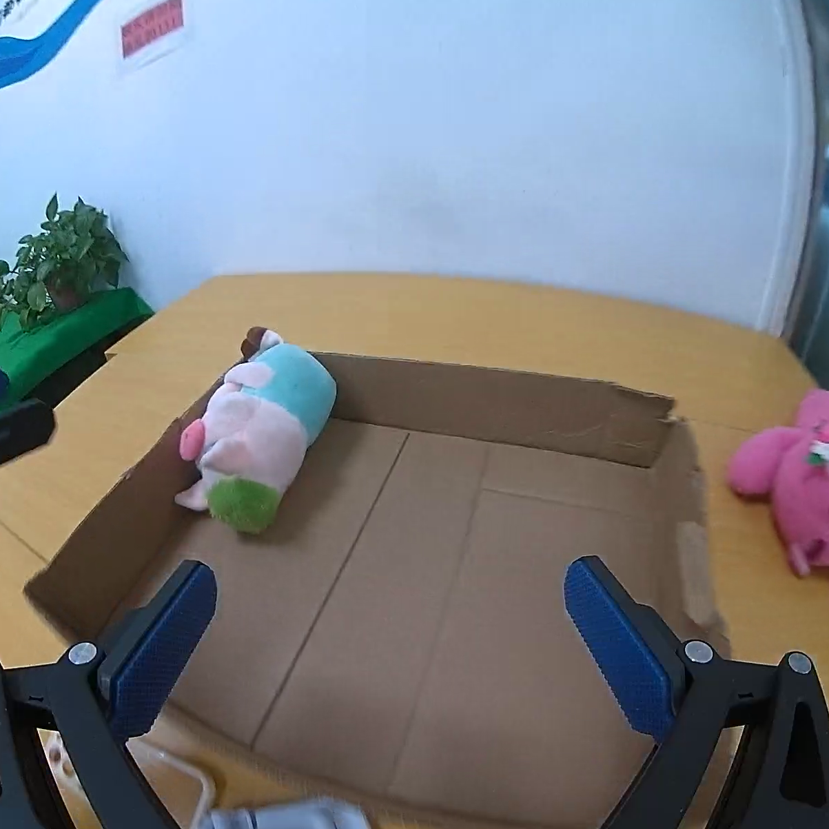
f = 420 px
<question>Would a gripper starting at the left edge of the image have less or more risk of hitting the plush pig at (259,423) than one at the right edge?
(A) less (B) more</question>
<answer>B</answer>
<question>Pushed sideways the short way to the frame's border, which border does the plush pig hit, left or right?
(A) left (B) right</question>
<answer>A</answer>
